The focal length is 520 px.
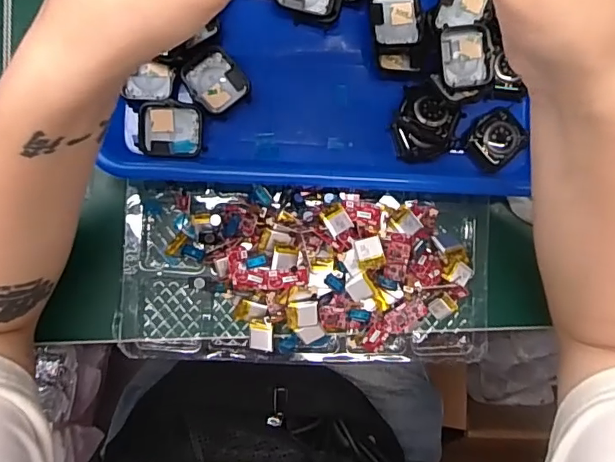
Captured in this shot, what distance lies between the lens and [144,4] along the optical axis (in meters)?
0.169

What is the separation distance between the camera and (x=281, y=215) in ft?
1.154

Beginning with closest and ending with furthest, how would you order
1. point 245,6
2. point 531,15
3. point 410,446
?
point 531,15 → point 245,6 → point 410,446

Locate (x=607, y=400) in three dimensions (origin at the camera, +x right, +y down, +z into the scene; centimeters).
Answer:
(17.0, 9.6, 29.3)

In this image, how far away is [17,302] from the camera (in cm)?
28.7

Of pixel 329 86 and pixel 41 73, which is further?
pixel 329 86

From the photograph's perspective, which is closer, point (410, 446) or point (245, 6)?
point (245, 6)

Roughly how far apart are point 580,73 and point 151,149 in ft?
0.869

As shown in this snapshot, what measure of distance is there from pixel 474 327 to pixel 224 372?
0.219 m

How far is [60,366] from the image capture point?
852mm

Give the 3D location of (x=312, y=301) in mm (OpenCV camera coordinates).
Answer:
(3, 49, 358)

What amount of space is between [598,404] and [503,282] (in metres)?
0.115

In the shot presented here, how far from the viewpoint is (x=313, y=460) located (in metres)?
0.415

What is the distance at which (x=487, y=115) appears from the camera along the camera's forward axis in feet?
1.214

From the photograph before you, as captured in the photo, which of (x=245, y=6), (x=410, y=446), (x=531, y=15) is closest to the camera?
(x=531, y=15)

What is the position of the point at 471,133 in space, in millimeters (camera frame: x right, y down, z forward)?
(118, -71, 374)

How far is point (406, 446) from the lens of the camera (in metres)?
0.525

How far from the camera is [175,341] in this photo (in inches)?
14.76

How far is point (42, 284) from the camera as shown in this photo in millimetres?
294

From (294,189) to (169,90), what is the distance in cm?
11.1

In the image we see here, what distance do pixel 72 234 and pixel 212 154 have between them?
11.0 centimetres

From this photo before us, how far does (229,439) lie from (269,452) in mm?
35

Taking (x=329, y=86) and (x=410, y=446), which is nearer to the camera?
(x=329, y=86)
